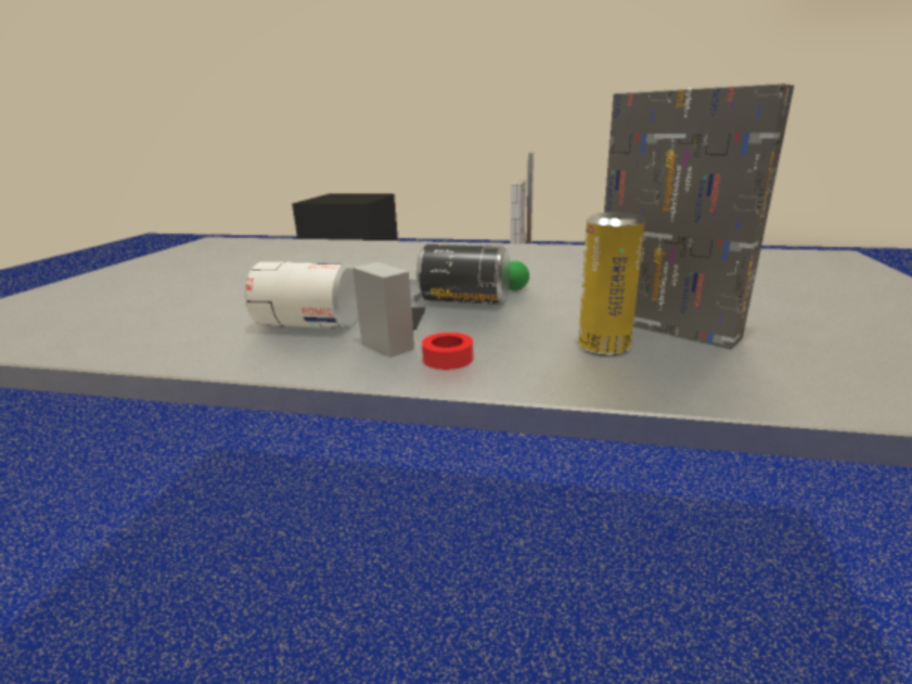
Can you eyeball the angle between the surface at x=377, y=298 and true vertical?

0°

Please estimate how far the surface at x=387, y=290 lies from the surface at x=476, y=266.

17 cm

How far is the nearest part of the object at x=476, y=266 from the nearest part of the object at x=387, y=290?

10 cm

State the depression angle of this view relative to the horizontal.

22°

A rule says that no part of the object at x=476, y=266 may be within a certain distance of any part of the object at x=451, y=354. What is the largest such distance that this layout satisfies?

13 cm

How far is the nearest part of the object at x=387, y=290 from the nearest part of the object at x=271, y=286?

3 cm

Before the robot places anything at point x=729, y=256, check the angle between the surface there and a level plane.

90°

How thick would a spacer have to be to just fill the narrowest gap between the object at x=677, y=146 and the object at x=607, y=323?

5 cm

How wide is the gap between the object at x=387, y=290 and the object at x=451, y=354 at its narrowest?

2 cm

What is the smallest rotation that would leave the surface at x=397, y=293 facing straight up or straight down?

90°

